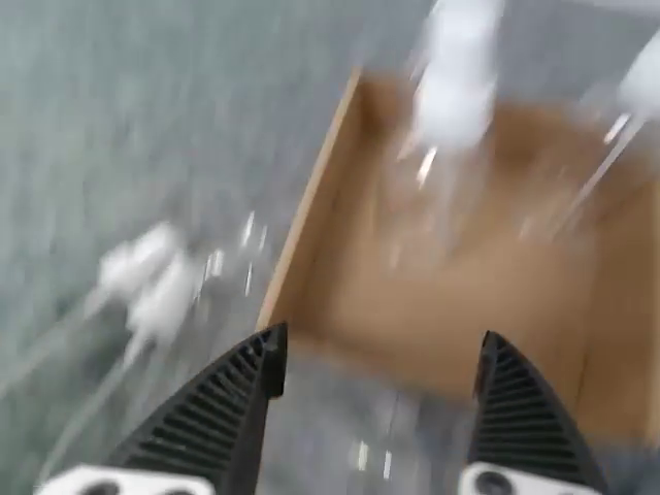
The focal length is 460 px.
Determine whether point (86, 398) is positioned farther from the camera than point (106, 221). Return a boolean. false
Need to know the nearer one: point (485, 434) or point (107, 147). point (485, 434)
Please give distance of point (106, 221) from point (86, 398). Use millimeters. 125
Which one is more distant from the lens: point (640, 476) or point (393, 256)? point (393, 256)
What's the depth to point (202, 472) in millimeters? 80
